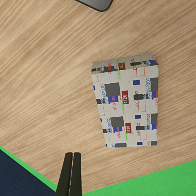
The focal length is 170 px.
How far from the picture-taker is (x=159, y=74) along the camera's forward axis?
0.756 ft

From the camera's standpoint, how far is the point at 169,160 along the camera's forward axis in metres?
0.33

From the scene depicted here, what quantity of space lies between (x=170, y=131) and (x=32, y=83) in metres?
0.23

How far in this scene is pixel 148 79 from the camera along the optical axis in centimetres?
19.3

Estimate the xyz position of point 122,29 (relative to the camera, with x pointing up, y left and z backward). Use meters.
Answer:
(0.078, -0.028, -0.200)

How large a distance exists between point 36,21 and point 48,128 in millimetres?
174

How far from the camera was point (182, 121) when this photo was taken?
272 millimetres

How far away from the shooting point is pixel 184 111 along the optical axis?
26.2 cm

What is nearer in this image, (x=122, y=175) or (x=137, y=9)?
(x=137, y=9)

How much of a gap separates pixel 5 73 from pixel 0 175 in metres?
0.47

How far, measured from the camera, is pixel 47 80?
242 mm

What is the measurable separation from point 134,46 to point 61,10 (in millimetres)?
93

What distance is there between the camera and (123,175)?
364 millimetres

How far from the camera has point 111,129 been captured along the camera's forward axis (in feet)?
0.78

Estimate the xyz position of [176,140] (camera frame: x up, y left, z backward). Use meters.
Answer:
(-0.070, -0.130, -0.297)
